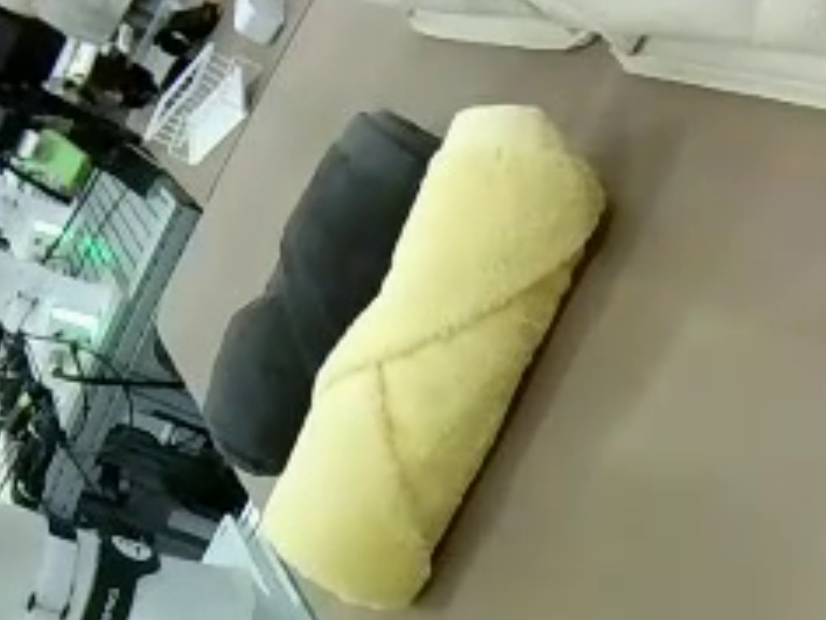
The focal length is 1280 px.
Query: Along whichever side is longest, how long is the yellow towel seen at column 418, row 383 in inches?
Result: roughly 8.6 inches
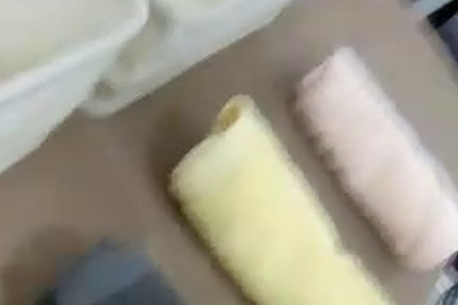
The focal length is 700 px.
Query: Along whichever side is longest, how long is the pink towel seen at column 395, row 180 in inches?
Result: roughly 8.6 inches
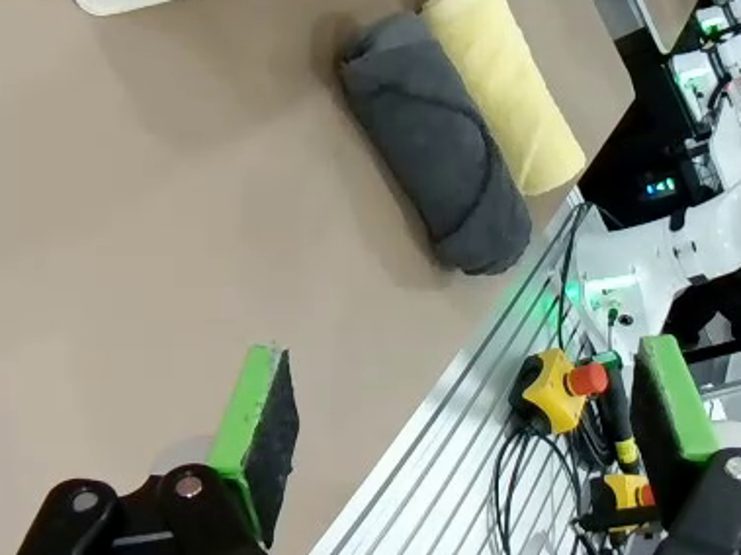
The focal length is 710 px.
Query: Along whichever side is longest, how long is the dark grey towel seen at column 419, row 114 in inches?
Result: roughly 8.1 inches
